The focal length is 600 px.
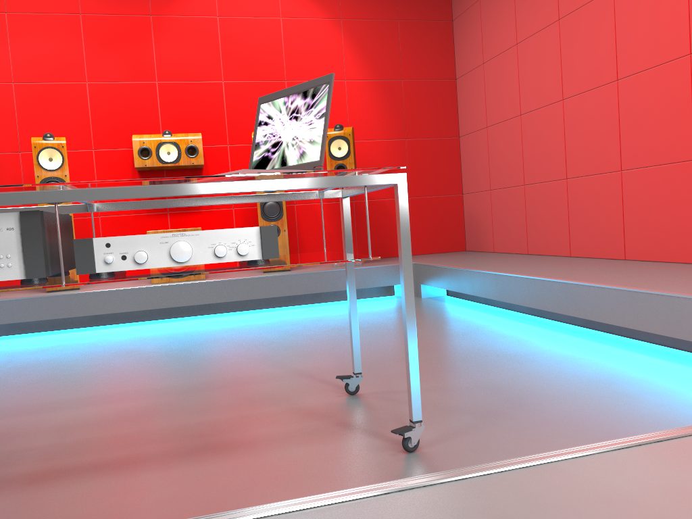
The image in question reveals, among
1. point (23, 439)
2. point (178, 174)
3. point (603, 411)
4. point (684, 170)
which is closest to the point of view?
point (603, 411)

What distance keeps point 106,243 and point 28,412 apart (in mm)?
1084

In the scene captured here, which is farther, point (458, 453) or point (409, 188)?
point (409, 188)

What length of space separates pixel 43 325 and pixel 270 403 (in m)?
2.62

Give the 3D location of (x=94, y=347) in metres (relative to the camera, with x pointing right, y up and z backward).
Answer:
(-1.35, -0.47, -3.22)

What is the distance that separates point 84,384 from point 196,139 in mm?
2493

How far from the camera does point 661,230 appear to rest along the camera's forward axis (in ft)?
10.2

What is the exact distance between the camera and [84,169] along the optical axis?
449cm

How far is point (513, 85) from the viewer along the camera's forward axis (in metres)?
4.35

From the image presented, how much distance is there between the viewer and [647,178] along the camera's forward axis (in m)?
3.17

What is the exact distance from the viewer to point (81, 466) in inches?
59.7

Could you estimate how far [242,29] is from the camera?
4742 mm

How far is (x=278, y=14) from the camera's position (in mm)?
4809

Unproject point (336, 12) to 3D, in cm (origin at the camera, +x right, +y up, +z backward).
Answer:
(-8, 203, -493)

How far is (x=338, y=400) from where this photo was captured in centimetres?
193

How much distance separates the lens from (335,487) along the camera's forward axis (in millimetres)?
1291

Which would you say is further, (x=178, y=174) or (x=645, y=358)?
(x=178, y=174)

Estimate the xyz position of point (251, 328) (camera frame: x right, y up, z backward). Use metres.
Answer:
(-0.54, -0.40, -3.46)

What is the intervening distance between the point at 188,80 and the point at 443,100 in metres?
2.14

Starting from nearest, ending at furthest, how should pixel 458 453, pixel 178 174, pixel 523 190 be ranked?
pixel 458 453, pixel 523 190, pixel 178 174

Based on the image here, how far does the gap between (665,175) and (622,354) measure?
1250 millimetres

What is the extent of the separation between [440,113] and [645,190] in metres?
2.33

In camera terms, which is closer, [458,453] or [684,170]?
[458,453]
